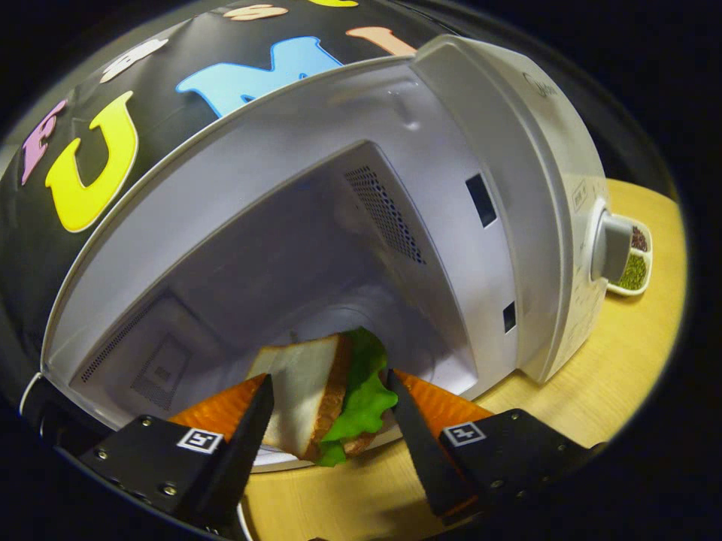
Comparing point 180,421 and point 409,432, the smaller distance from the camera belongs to point 180,421.
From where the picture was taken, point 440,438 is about 6.4 cm away.
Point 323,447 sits 9.0 cm from the camera.
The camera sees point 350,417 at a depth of 10.4 cm.
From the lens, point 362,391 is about 11.3 cm away.
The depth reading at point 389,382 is 13.2 cm.
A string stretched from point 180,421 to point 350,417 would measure 8.3 cm.
